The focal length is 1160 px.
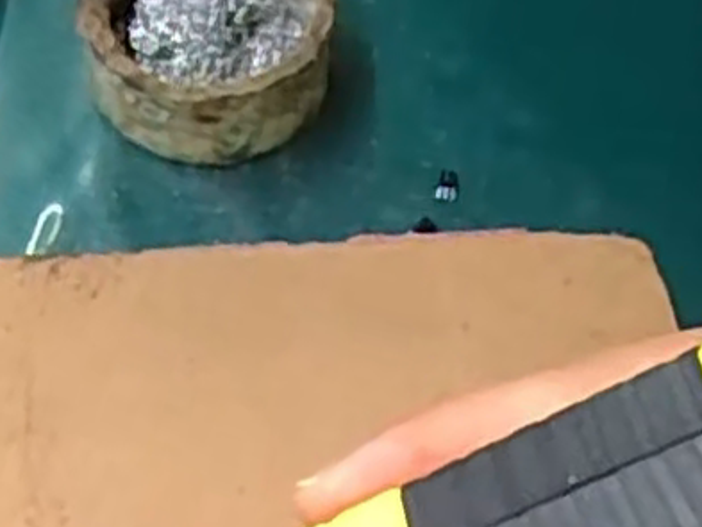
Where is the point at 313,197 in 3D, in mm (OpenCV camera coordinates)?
(-13, -22, 389)

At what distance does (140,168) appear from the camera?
398 mm

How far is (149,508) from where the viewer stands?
30.6 cm

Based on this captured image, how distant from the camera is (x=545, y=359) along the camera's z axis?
0.34 meters

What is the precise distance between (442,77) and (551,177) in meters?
0.06

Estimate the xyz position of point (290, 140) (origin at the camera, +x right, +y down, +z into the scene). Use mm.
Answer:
(-21, -42, 399)

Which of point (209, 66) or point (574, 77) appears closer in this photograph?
point (209, 66)

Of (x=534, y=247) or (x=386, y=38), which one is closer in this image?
(x=534, y=247)

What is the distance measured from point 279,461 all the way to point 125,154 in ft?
0.46

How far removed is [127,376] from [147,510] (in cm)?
4.3

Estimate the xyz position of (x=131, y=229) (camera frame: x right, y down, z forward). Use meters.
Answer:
(-0.072, -0.011, 0.378)

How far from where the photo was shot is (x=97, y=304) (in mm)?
341

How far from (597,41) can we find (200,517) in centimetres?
27.8

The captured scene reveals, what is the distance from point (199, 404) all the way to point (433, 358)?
0.227 feet

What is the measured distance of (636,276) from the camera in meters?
0.36

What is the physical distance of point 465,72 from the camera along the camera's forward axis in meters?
0.43

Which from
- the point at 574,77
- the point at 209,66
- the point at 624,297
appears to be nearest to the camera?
the point at 624,297

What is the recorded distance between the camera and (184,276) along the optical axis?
35.1 cm

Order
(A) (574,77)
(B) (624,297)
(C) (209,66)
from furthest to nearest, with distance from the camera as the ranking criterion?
(A) (574,77), (C) (209,66), (B) (624,297)

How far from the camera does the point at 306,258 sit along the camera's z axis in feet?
1.16

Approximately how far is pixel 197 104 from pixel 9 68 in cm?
8.5

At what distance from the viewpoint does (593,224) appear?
390mm
